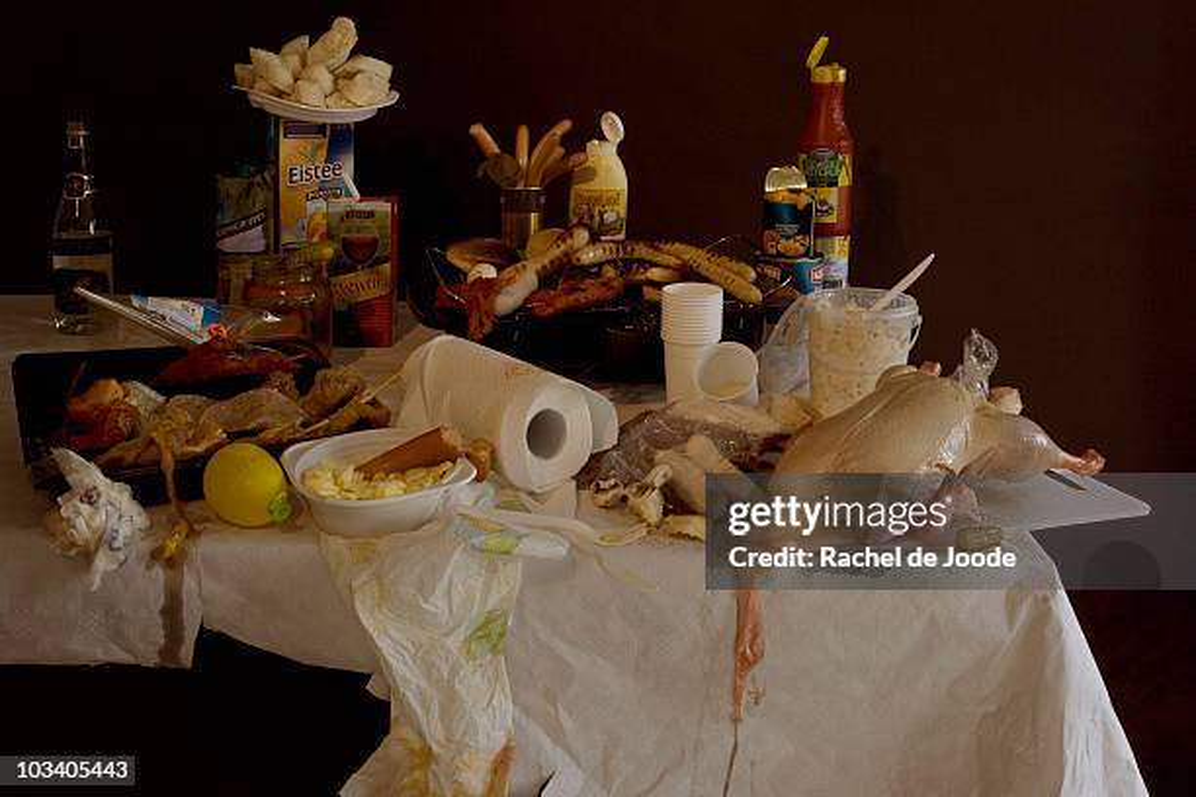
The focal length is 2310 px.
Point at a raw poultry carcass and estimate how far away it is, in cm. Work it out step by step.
Pixel: (937, 430)
Endpoints: (788, 446), (1097, 454)
Span in the image = √((1097 - 788)² + (454 - 446)²) = 309 px
Physical span ≈ 30.4 cm
Depth = focal length × physical span / span in the image = 2310 × 30.4 / 309 = 227.3 cm
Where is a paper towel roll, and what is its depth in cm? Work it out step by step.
Pixel: (509, 409)
Endpoints: (405, 366), (606, 448)
Span in the image = √((606 - 405)² + (448 - 366)²) = 217 px
Physical span ≈ 22.8 cm
Depth = focal length × physical span / span in the image = 2310 × 22.8 / 217 = 242.7 cm
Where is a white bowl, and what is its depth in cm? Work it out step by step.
Pixel: (368, 508)
Endpoints: (284, 469), (468, 483)
Span in the image = √((468 - 284)² + (483 - 469)²) = 185 px
Physical span ≈ 18.1 cm
Depth = focal length × physical span / span in the image = 2310 × 18.1 / 185 = 226.0 cm
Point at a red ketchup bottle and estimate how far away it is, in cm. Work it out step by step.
Pixel: (829, 165)
Endpoints: (821, 38), (837, 286)
Span in the image = √((837 - 821)² + (286 - 38)²) = 249 px
Physical span ≈ 32.2 cm
Depth = focal length × physical span / span in the image = 2310 × 32.2 / 249 = 298.7 cm
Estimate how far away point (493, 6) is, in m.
3.313
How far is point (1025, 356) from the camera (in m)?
3.487
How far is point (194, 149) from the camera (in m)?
3.332
